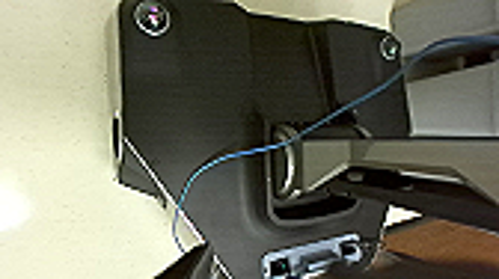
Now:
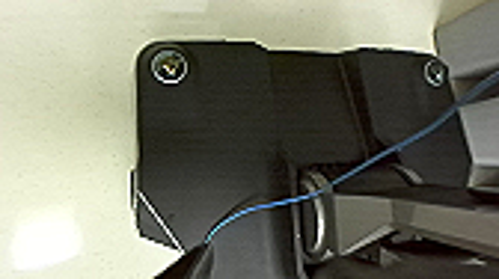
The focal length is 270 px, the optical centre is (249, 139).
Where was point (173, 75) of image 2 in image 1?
[156, 26]
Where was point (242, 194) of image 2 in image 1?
[220, 142]
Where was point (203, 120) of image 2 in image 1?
[185, 72]
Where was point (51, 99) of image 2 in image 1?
[10, 45]
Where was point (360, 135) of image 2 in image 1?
[324, 98]
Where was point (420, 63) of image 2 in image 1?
[377, 38]
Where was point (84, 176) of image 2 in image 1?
[51, 129]
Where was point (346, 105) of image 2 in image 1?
[313, 70]
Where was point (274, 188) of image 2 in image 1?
[250, 138]
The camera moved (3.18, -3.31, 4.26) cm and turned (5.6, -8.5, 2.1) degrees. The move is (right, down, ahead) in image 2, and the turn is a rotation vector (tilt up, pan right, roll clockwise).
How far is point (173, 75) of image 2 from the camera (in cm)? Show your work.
Match in image 1: (156, 26)
Lens distortion: small
With the camera's turn undone = (156, 26) rotated by (-5.6, 8.5, -2.1) degrees = (198, 62)
Parallax in x = 198 − 173 = 25 px
Pixels from centre = 198 − 249 = -51 px
Depth = (focal length × move right − pixels from centre × move ahead) ÷ parallax = (270 × 3.18 − (-51) × 4.26) ÷ 25 = (858.6 − (-217.26)) ÷ 25 = 1075.86 ÷ 25 = 43.0 cm
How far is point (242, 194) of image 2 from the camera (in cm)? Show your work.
Match in image 1: (220, 142)
Lens distortion: small
With the camera's turn undone = (220, 142) rotated by (-5.6, 8.5, -2.1) degrees = (261, 169)
Parallax in y = 169 − 194 = -25 px
Pixels from centre = 169 − 139 = 30 px
Depth = (focal length × move down − pixels from centre × move ahead) ÷ parallax = (270 × (-3.31) − 30 × 4.26) ÷ (-25) = (-893.7 − 127.8) ÷ (-25) = -1021.5 ÷ (-25) = 40.9 cm
